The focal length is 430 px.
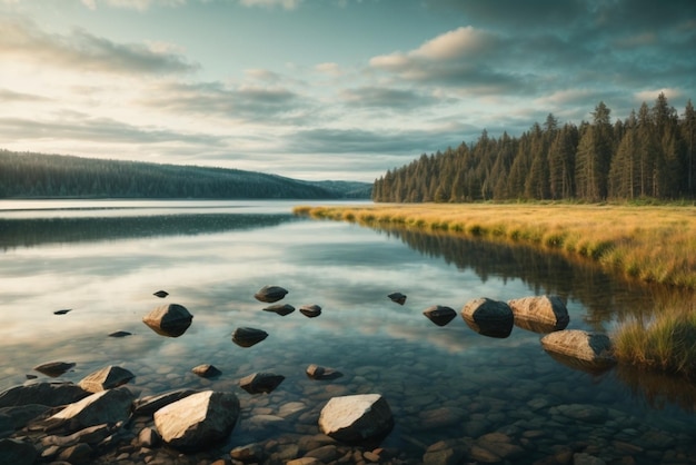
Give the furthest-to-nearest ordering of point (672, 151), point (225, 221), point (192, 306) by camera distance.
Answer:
point (672, 151) → point (225, 221) → point (192, 306)

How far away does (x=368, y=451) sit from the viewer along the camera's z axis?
589 centimetres

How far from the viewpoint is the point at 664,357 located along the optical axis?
8352 mm

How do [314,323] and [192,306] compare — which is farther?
[192,306]

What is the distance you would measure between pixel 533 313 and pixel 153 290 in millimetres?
13980

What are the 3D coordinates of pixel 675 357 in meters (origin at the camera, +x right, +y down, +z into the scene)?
(6.26, 2.39, 8.27)

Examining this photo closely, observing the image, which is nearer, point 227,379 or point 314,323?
point 227,379

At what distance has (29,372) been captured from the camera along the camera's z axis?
886cm

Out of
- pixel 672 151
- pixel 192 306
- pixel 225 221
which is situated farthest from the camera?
pixel 672 151

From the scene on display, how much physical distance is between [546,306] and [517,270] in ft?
27.6

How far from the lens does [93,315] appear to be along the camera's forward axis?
44.3 ft

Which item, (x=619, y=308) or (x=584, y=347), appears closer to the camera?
(x=584, y=347)

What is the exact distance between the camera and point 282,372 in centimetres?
869

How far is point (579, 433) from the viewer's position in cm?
623

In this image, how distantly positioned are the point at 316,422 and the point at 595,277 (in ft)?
50.9

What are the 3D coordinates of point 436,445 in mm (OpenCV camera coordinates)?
(1222, 2942, 5984)

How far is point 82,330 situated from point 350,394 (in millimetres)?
8394

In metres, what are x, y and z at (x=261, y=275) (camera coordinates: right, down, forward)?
(-4.13, 2.05, 20.75)

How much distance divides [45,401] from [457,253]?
22.5m

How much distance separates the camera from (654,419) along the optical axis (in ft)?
21.6

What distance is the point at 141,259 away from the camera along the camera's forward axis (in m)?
26.0

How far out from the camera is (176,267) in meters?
23.2

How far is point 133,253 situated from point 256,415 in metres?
25.6
